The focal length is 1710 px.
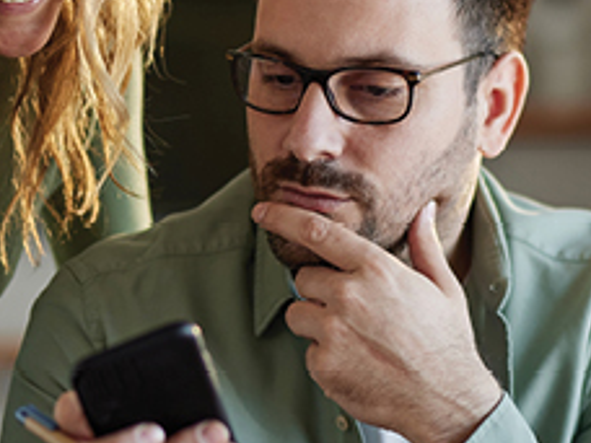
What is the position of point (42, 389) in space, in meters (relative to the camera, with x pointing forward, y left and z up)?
(1.41, 0.20, -0.13)

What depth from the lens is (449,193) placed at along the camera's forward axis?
1.42 m

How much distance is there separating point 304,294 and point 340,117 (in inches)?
7.3

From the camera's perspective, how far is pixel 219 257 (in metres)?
1.46

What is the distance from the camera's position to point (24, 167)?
1.50 metres

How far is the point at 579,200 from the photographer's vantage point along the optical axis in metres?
4.93

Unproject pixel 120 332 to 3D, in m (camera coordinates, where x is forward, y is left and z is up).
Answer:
(1.42, 0.14, -0.09)

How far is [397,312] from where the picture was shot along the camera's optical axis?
1.18 metres

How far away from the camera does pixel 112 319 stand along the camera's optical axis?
143cm

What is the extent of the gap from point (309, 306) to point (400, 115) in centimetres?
22

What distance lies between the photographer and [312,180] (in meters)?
1.33

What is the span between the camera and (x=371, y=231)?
4.47ft

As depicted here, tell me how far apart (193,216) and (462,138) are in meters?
0.25

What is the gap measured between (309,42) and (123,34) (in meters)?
0.24

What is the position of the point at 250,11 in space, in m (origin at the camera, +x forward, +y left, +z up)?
(4.80, 0.12, 0.58)

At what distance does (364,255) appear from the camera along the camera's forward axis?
120 cm
